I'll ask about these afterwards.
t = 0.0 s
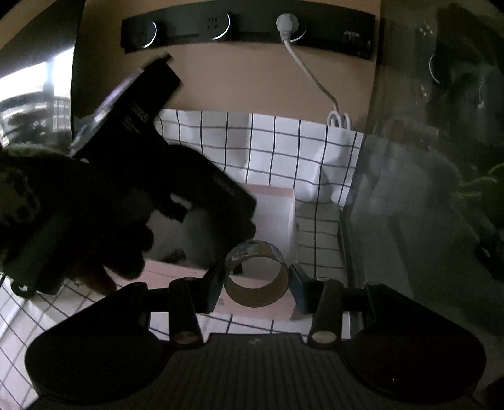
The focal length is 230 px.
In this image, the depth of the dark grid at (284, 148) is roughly 0.401 m.
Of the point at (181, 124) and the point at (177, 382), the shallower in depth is the point at (177, 382).
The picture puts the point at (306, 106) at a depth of 0.372 m.
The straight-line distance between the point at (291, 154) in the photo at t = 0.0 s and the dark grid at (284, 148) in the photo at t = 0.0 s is 0.018 m.
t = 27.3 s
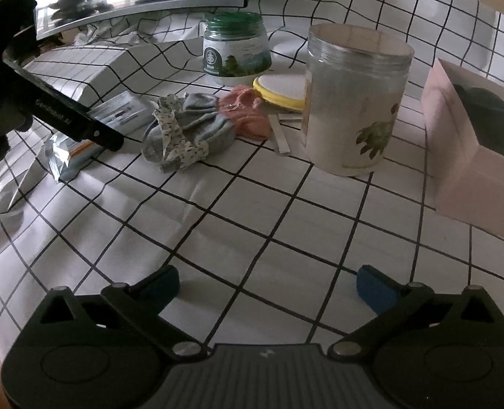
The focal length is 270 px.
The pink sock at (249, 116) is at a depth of 0.231 m.
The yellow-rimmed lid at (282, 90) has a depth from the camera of 0.250 m.
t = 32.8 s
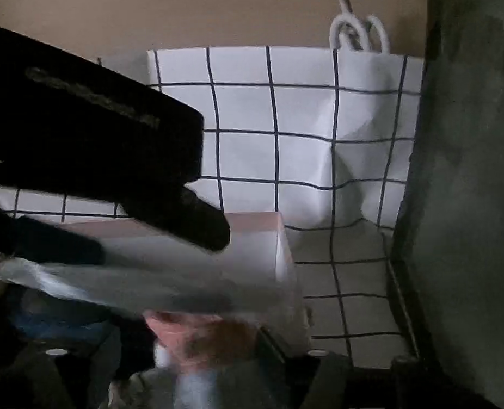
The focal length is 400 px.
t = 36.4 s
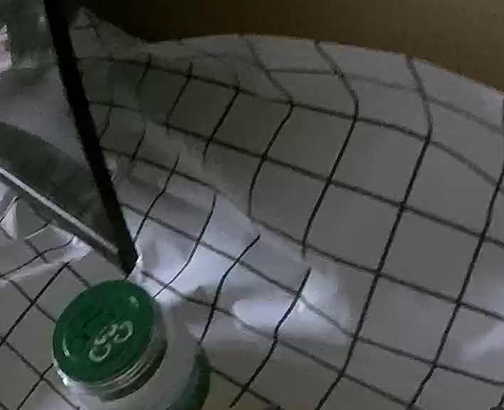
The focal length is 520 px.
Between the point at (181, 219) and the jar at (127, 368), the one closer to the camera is the jar at (127, 368).
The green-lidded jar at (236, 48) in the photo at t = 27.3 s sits 0.259 m from the camera.
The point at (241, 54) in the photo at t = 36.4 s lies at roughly 0.271 m from the camera.
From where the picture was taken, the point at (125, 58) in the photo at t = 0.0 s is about 0.379 m away.
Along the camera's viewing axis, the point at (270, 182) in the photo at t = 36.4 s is 0.304 m out.
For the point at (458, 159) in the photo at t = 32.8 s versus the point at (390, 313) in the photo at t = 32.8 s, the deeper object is the point at (390, 313) in the photo at t = 32.8 s.
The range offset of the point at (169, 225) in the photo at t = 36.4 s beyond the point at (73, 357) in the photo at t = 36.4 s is 0.099 m.
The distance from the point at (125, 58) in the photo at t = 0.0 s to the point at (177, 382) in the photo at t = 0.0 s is 0.583 m.
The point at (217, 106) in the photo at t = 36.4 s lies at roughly 0.329 m from the camera.
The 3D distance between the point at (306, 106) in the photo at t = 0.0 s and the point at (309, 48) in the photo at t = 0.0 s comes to 0.105 m.
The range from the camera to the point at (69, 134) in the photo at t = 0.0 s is 0.352 m.
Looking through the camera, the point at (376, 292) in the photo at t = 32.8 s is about 0.297 m away.
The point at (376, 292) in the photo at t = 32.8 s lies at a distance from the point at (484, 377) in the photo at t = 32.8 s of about 0.139 m.
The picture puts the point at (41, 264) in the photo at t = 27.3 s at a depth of 0.159 m.
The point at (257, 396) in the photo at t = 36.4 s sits 0.302 m from the camera.
